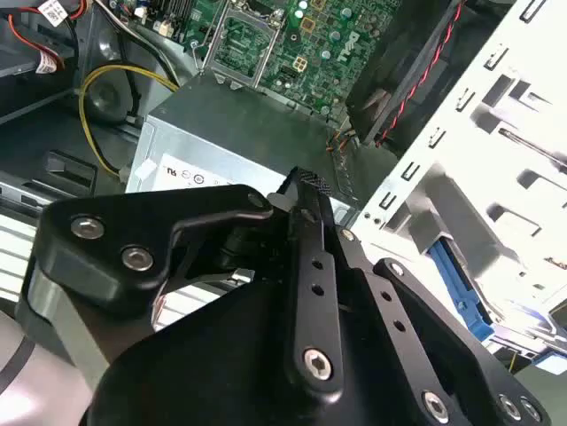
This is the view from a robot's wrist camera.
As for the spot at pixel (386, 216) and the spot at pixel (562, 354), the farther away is the spot at pixel (562, 354).
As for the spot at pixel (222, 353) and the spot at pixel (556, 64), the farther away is the spot at pixel (556, 64).
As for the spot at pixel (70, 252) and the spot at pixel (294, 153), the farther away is the spot at pixel (294, 153).
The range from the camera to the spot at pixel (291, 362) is 6.1 cm.
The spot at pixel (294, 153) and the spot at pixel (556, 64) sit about 27.0 cm from each other.
